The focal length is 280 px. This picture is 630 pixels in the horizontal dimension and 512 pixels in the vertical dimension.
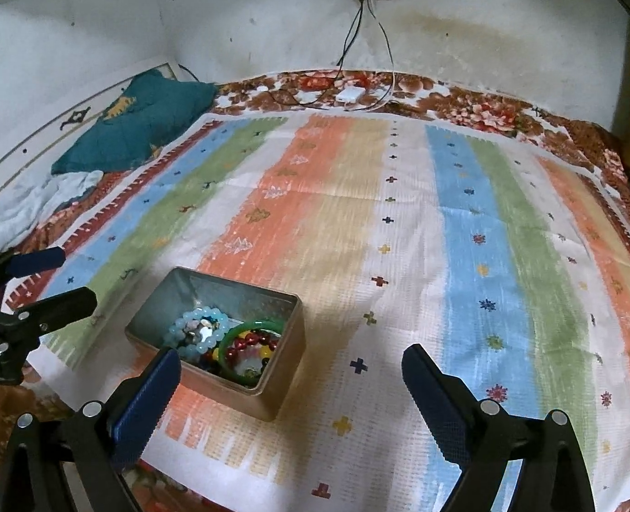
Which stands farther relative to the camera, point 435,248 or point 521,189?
point 521,189

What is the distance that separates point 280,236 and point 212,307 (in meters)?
0.141

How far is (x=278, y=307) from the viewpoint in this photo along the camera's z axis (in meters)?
0.241

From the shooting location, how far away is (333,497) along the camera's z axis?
5.98 inches

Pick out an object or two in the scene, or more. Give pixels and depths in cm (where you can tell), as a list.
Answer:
- open metal tin (286, 338): 20.1 cm
- dark red bead bracelet (251, 341)
- floral bedspread (480, 107): 73.1 cm
- pale blue bead bracelet (180, 325)

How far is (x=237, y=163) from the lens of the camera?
1.834ft

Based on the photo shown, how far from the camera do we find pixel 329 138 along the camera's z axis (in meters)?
0.618

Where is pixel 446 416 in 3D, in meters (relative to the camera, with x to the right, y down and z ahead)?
(0.042, 0.049, 0.071)

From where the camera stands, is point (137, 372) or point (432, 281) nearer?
point (137, 372)

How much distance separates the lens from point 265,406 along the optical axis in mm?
186

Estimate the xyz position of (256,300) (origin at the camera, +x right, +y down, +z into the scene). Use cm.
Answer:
(-5.2, 3.9, 24.6)

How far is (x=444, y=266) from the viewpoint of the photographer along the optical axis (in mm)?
323

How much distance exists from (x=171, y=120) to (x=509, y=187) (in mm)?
932

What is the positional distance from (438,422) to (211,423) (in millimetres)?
204

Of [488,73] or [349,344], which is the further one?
[488,73]

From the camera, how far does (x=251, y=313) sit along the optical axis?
0.266 meters

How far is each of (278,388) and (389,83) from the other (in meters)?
1.025

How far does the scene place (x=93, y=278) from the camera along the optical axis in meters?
0.340
